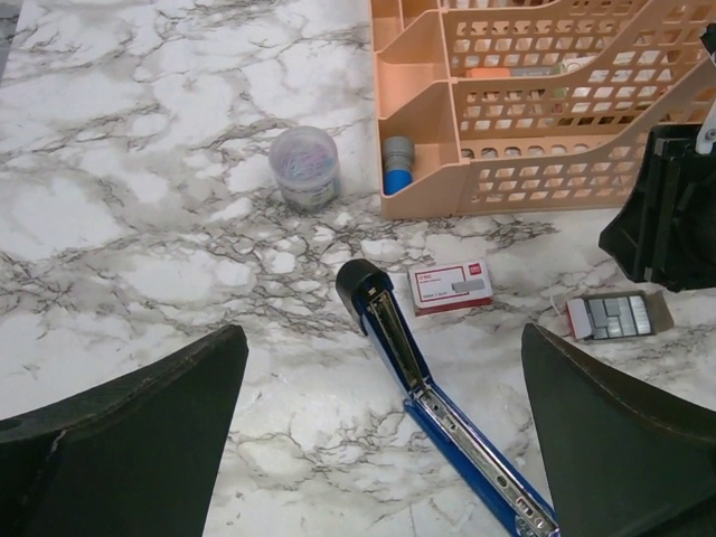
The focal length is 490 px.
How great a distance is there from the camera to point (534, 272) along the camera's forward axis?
0.428 metres

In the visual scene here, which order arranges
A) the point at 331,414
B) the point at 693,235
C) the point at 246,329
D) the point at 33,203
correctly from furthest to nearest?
the point at 33,203 > the point at 246,329 > the point at 331,414 > the point at 693,235

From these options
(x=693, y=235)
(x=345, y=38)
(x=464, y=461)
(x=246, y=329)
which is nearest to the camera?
(x=693, y=235)

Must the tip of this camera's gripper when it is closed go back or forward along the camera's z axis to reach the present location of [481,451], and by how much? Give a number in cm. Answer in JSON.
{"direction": "forward", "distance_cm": 20.3}

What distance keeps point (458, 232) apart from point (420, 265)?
0.050 m

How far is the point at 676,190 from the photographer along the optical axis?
0.845 ft

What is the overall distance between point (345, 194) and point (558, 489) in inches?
15.05

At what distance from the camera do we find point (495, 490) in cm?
34.9

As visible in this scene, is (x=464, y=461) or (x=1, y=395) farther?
(x=1, y=395)

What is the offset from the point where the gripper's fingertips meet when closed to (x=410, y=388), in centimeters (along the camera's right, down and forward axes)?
(3.2, 7.0, 21.3)

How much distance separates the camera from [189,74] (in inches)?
20.81

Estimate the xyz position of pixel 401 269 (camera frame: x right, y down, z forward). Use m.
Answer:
(0.040, 0.001, 0.436)

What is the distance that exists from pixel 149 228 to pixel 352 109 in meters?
0.229

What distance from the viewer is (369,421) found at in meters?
0.390

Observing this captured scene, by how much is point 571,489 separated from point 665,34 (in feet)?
1.354

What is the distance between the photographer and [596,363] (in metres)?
0.105

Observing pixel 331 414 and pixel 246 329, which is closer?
pixel 331 414

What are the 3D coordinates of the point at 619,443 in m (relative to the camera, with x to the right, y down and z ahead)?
(0.045, 0.030, 0.079)

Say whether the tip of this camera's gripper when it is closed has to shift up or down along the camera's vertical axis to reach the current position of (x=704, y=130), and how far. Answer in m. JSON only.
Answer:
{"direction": "up", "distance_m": 0.097}

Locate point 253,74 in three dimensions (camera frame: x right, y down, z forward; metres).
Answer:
(-0.109, -0.205, 0.525)

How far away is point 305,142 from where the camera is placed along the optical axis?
16.70 inches

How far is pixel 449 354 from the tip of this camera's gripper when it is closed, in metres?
0.271

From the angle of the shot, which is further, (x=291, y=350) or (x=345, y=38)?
(x=345, y=38)

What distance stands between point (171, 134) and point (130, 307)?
17.9 cm

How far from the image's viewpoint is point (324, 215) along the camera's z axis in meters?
0.459

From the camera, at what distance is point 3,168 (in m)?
0.496

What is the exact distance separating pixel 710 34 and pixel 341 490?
0.385 meters
